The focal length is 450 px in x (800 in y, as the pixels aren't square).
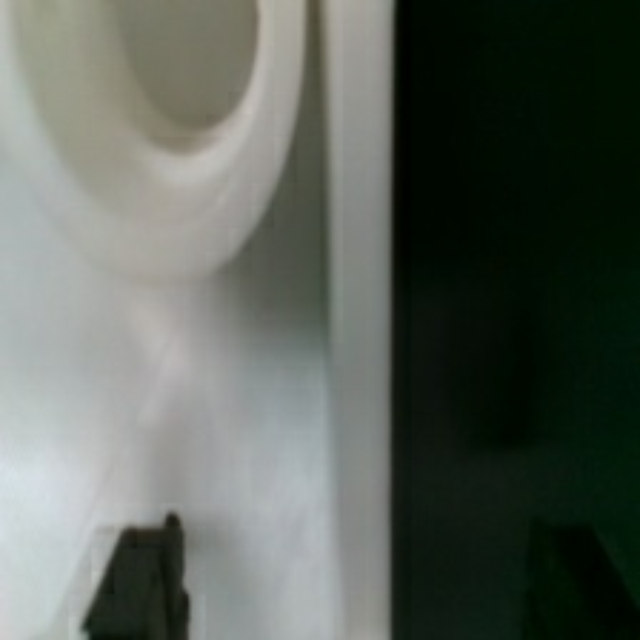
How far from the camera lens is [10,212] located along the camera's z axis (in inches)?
3.60

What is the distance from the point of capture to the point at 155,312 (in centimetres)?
9.7
